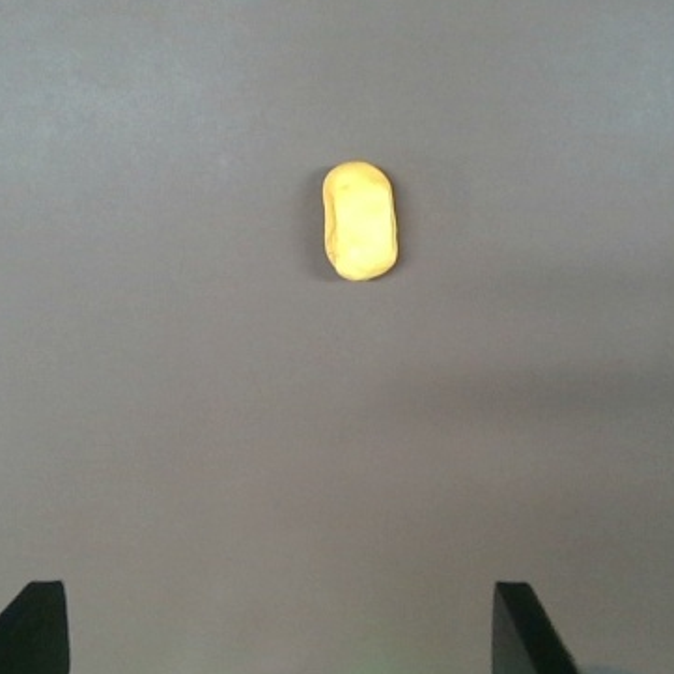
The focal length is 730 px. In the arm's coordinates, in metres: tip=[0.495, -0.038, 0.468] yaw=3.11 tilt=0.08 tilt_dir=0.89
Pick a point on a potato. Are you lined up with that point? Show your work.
Potato: at (363, 221)
Spot straight below the gripper: (341, 346)
Gap right in the image ≈ 0.020 m
Gap up in the image ≈ 0.104 m
Image right, in the arm's axes = (cos(yaw), sin(yaw)) = (cos(3.11), sin(3.11)) = (-1.000, 0.032)
Image up, in the arm's axes = (-sin(yaw), cos(yaw)) = (-0.032, -1.000)
Move = gap right × image right + gap up × image up = 0.020 × (-1.000, 0.032) + 0.104 × (-0.032, -1.000) = (-0.023, -0.103) m
Goal = tip + move = (0.495, -0.038) + (-0.023, -0.103) = (0.472, -0.141) m
Distance to move = √((-0.023)² + (-0.103)²) = 0.106 m
Lined up (within 0.02 m)? 0.106 ≥ 0.02, so no
